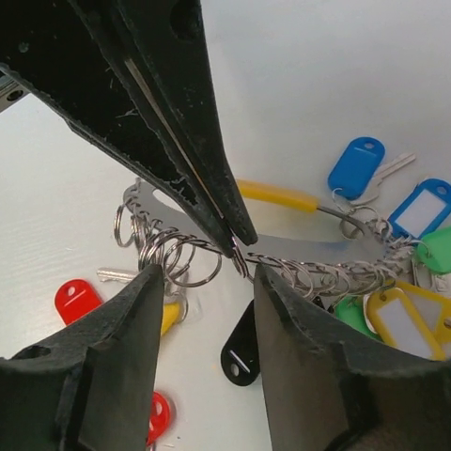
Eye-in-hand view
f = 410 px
Q1. Compared with panning right, does panning the camera left carry less or more chance of the blue tag seen at 365,152 blocking the middle of the view?
A1. Less.

Q2. If a banner gradually covered the image from the bottom up, which of the red-tagged key seen at 77,300 or the silver key seen at 406,159 would be hidden first?
A2. The red-tagged key.

Q3. With columns numbered from the right edge, is the column shift that would bring the silver key seen at 406,159 to the centre negative or positive?
A3. Positive.

Q4. Trimming the image upward from its lower edge, which of the red-tagged key seen at 77,300 or the silver key seen at 406,159 is the last to be trimmed off?
A4. The silver key.

Q5. When shrinking the frame from the left edge only, which survives the crop longest, the silver key seen at 406,159 or the red-tagged key seen at 77,300?
A5. The silver key.

Q6. Spin the picture a full turn in its own plane. Which side of the blue tag seen at 365,152 is the red-tagged key seen at 77,300 on then, left or right?
A6. Left.

